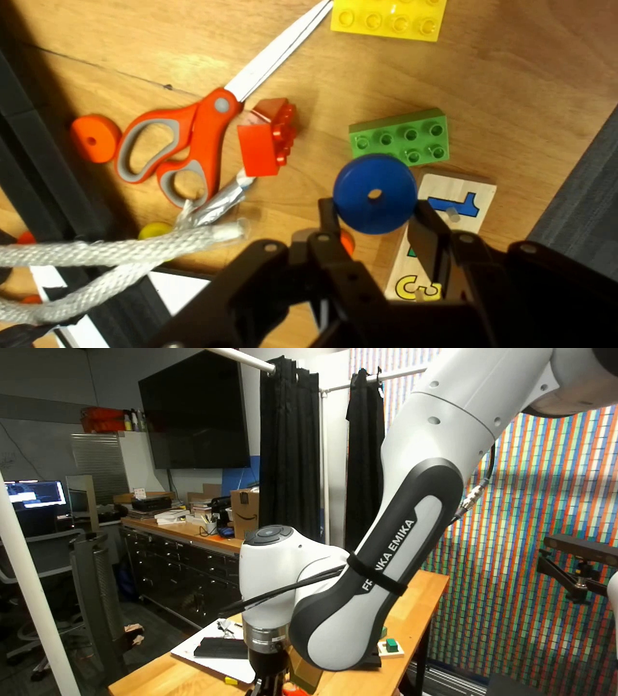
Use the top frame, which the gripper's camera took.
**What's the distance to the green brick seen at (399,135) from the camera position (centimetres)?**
about 23.9cm

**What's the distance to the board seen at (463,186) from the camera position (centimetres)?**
about 25.7cm

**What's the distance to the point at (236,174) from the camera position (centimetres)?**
about 28.4cm

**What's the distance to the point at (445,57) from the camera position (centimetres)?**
about 23.3cm

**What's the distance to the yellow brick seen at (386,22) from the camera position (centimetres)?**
about 20.9cm

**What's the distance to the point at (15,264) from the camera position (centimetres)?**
about 28.4cm

